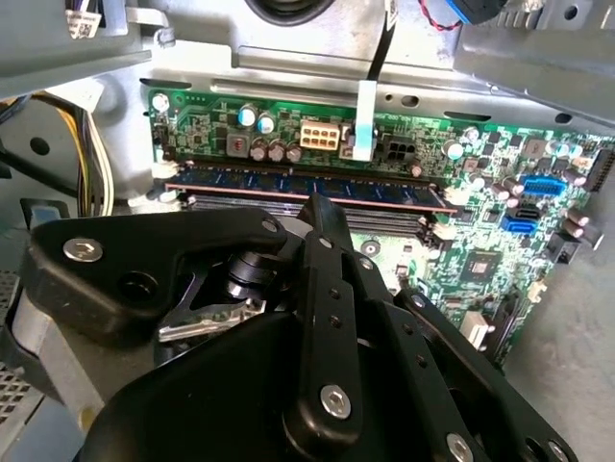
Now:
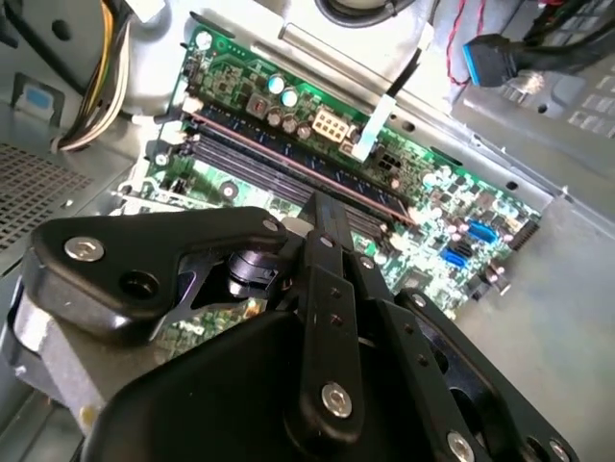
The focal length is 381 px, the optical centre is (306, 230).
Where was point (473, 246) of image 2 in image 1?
[539, 204]
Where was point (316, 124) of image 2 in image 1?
[304, 141]
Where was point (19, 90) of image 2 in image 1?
[29, 214]
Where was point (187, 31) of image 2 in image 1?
[144, 99]
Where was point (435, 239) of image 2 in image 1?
[489, 211]
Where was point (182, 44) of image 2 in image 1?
[145, 114]
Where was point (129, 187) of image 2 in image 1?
hidden
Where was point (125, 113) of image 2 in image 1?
[121, 200]
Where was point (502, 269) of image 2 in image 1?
[586, 219]
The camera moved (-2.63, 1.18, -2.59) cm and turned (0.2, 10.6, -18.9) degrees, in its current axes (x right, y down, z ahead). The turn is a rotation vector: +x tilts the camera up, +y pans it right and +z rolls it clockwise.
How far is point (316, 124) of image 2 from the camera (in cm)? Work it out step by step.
In image 1: (304, 141)
Lens distortion: small
Without the rotation = (304, 141) rotated by (-0.2, -10.6, 18.9) degrees = (263, 134)
Shift in x = 263 - 316 = -53 px
Pixels from centre = 263 - 306 = -43 px
Depth = (focal length × move right - pixels from centre × move ahead) / shift = (381 × (-2.63) - (-43) × (-2.59)) / (-53) = (-1002.03 - 111.37) / (-53) = -1113.4 / (-53) = 21.0 cm
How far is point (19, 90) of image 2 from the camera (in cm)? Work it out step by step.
In image 1: (29, 214)
Lens distortion: small
Without the rotation = (29, 214) rotated by (-0.2, -10.6, 18.9) degrees = (-70, 96)
Shift in x = -70 - 19 = -89 px
Pixels from centre = -70 - 306 = -376 px
Depth = (focal length × move right - pixels from centre × move ahead) / shift = (381 × (-2.63) - (-376) × (-2.59)) / (-89) = (-1002.03 - 973.84) / (-89) = -1975.87 / (-89) = 22.2 cm
